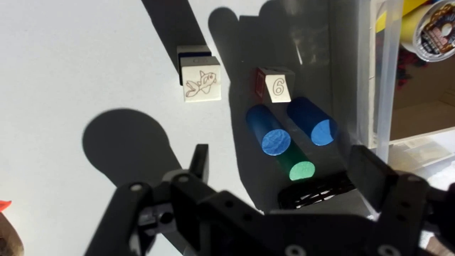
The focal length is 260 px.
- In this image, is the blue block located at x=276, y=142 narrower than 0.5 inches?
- No.
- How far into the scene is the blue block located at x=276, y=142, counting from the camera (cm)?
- It's roughly 24.5 centimetres from the lens.
